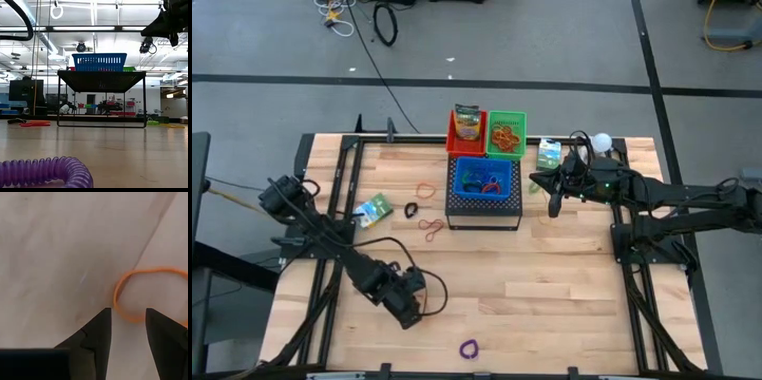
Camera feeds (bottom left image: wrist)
[request] Is the spot at pixel (x=79, y=330) further away from the camera than the spot at pixel (x=136, y=218)?
[reply] Nope
[request] am i right that the spot at pixel (x=171, y=345) is further from camera than the spot at pixel (x=129, y=218)
[reply] Nope
[request] What distance separates the spot at pixel (x=136, y=218) from the spot at pixel (x=171, y=345)? No need to be exact. Say it as you would aloud.
[reply] Eight centimetres
[request] Camera-to-spot at pixel (x=123, y=272) range? No need to be exact. Say it as you would aloud.
[reply] Eleven centimetres
[request] Has the spot at pixel (x=28, y=276) got more than 20 centimetres of space between it and the camera?
[reply] Nope
